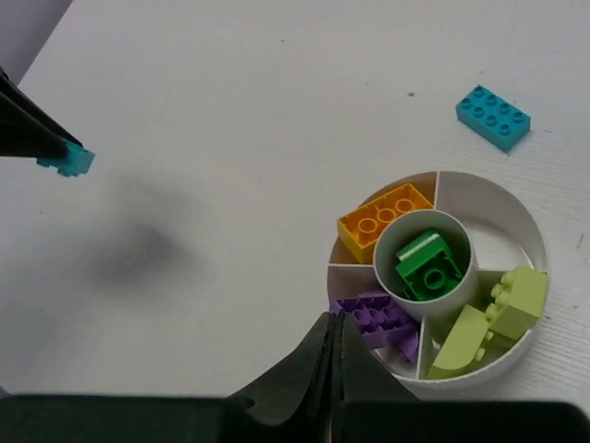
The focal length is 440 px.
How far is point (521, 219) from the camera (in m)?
0.303
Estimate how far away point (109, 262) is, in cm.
52.7
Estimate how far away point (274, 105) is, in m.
0.520
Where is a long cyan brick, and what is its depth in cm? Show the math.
Pixel: (494, 117)
Edge pixels: (464, 97), (522, 138)
Apparent span = √((522 − 464)² + (138 − 97)²) = 71 px
True span ≈ 6.7 cm
Depth = focal length × true span / apparent span = 440 × 6.7 / 71 = 41.5 cm
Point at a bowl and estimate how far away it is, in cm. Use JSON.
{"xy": [535, 240], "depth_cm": 29.2}
